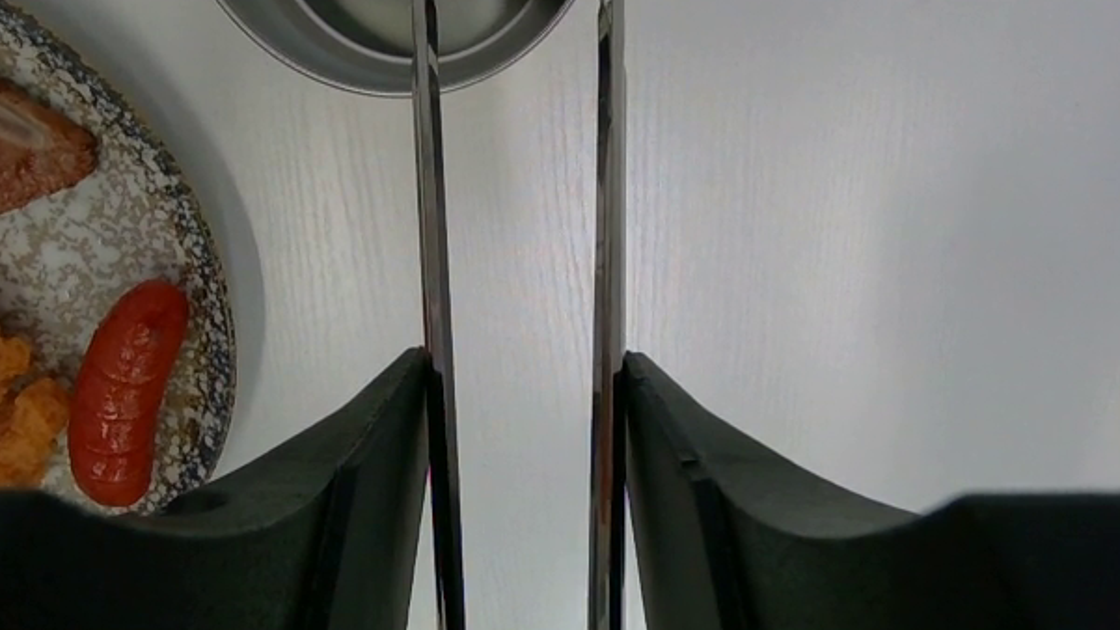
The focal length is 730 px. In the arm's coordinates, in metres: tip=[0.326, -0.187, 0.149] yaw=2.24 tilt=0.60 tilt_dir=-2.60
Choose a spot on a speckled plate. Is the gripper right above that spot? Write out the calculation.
Speckled plate: pixel (58, 260)
Where the gripper would land: (502, 229)
Offset right in the image ≈ -0.163 m
Offset up in the image ≈ -0.008 m
Image right, in the arm's axes = (cos(yaw), sin(yaw)) = (cos(2.24), sin(2.24)) = (-0.620, 0.784)
Image up, in the arm's axes = (-sin(yaw), cos(yaw)) = (-0.784, -0.620)
Move = offset right * image right + offset up * image up = -0.163 * (-0.620, 0.784) + (-0.008) * (-0.784, -0.620) = (0.107, -0.123) m
Goal = tip + move = (0.326, -0.187) + (0.107, -0.123) = (0.433, -0.310) m
Length of the move = sqrt(0.107^2 + (-0.123)^2) = 0.163 m
Lined up (within 0.02 m)? 0.163 >= 0.02, so no
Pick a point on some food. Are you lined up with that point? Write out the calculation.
Food: pixel (133, 353)
Where the gripper would land: (502, 229)
Offset right in the image ≈ -0.128 m
Offset up in the image ≈ -0.035 m
Image right, in the arm's axes = (cos(yaw), sin(yaw)) = (cos(2.24), sin(2.24)) = (-0.620, 0.784)
Image up, in the arm's axes = (-sin(yaw), cos(yaw)) = (-0.784, -0.620)
Move = offset right * image right + offset up * image up = -0.128 * (-0.620, 0.784) + (-0.035) * (-0.784, -0.620) = (0.107, -0.079) m
Goal = tip + move = (0.326, -0.187) + (0.107, -0.079) = (0.433, -0.266) m
Length of the move = sqrt(0.107^2 + (-0.079)^2) = 0.133 m
Lined up (within 0.02 m)? 0.133 >= 0.02, so no
